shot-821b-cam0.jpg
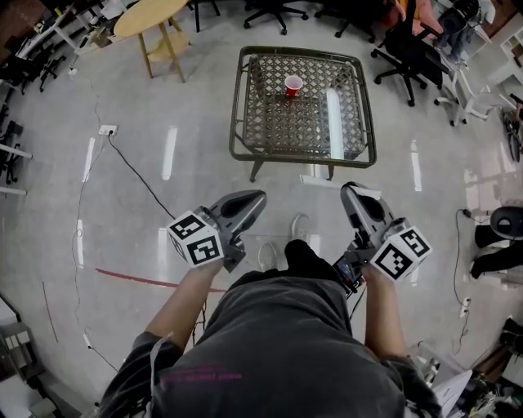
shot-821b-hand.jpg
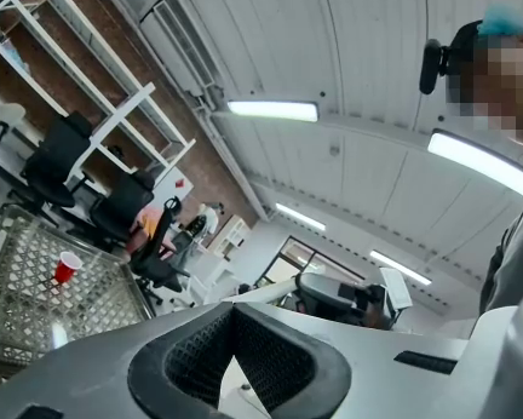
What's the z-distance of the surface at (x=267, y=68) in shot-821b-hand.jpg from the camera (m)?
The surface at (x=267, y=68) in shot-821b-hand.jpg appears at a camera distance of 1.91 metres.

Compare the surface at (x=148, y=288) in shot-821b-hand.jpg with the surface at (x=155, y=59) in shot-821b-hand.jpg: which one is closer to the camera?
Checking the surface at (x=148, y=288) in shot-821b-hand.jpg against the surface at (x=155, y=59) in shot-821b-hand.jpg, the one with less depth is the surface at (x=148, y=288) in shot-821b-hand.jpg.

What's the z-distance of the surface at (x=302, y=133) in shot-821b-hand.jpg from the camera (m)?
Relative to the camera, the surface at (x=302, y=133) in shot-821b-hand.jpg sits at a depth of 2.58 metres.

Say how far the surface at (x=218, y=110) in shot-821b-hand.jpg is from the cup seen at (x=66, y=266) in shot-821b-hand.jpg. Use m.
The real-world distance between the surface at (x=218, y=110) in shot-821b-hand.jpg and the cup seen at (x=66, y=266) in shot-821b-hand.jpg is approximately 3.24 metres.

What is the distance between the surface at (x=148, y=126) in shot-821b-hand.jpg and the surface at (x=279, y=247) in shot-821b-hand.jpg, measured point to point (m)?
The Euclidean distance from the surface at (x=148, y=126) in shot-821b-hand.jpg to the surface at (x=279, y=247) in shot-821b-hand.jpg measures 4.75 metres.

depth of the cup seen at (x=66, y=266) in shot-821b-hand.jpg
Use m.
The z-distance from the camera to the cup seen at (x=66, y=266) in shot-821b-hand.jpg is 0.34 metres.

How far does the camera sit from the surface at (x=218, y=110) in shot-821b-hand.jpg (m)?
Looking through the camera, the surface at (x=218, y=110) in shot-821b-hand.jpg is about 2.94 metres away.

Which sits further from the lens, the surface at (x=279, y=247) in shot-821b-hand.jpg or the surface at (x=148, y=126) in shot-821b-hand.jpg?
Of the surface at (x=148, y=126) in shot-821b-hand.jpg and the surface at (x=279, y=247) in shot-821b-hand.jpg, the more distant from the viewpoint is the surface at (x=279, y=247) in shot-821b-hand.jpg.

